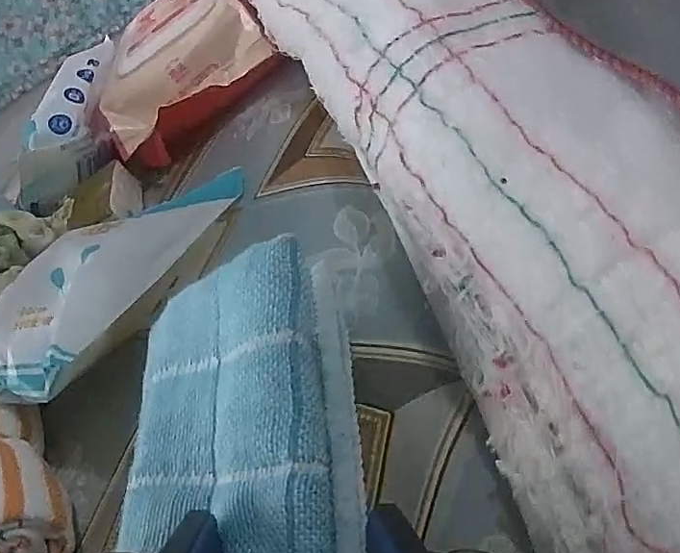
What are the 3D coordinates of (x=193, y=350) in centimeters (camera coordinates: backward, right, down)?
(-16.7, -3.5, 1.7)

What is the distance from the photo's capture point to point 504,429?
13.9cm

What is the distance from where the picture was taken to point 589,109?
150mm

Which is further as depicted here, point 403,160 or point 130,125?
point 130,125

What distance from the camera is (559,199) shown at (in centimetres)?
13.9

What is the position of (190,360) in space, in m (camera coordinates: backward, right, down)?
(-0.166, -0.035, 0.019)

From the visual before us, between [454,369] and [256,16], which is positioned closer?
[454,369]

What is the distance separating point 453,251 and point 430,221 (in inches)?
0.43

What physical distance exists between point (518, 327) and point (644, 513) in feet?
0.15

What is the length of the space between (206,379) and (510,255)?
0.235 feet

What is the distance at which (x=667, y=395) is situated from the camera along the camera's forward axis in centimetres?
10.7

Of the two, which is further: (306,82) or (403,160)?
(306,82)

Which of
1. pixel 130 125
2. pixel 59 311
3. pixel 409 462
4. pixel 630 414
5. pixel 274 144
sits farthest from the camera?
pixel 130 125

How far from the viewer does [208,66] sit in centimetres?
36.8

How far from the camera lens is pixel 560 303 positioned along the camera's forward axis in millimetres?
129

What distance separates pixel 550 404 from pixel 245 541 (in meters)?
0.06

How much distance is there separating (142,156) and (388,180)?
23.2 centimetres

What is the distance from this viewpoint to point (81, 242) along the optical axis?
27.2cm

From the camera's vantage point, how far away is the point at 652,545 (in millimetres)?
100

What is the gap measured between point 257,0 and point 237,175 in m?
0.09

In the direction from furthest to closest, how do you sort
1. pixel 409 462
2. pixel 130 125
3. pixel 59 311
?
pixel 130 125, pixel 59 311, pixel 409 462

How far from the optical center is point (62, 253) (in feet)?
0.89

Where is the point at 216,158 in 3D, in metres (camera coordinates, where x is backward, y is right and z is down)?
(-0.350, -0.060, -0.059)
